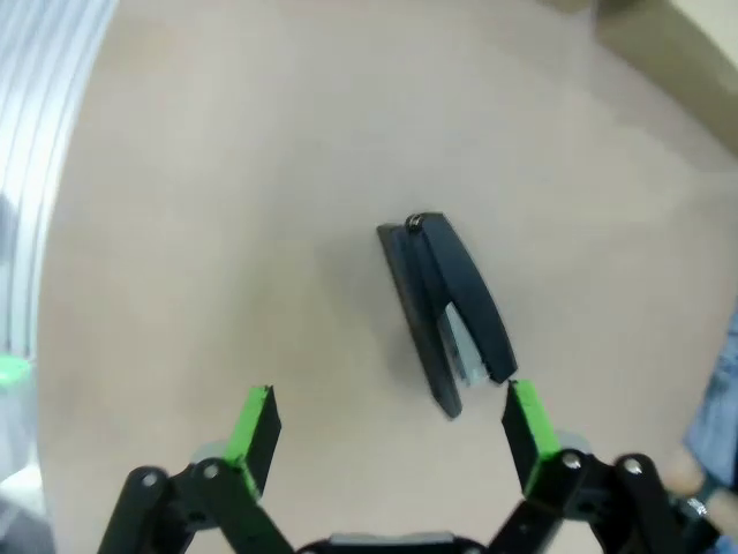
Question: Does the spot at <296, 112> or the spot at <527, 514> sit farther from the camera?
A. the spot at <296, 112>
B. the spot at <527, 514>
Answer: A

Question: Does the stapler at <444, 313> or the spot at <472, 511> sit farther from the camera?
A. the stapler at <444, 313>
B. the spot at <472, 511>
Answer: B

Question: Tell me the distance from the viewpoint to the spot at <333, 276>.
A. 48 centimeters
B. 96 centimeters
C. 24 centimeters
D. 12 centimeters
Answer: C

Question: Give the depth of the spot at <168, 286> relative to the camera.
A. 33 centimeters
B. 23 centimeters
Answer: B

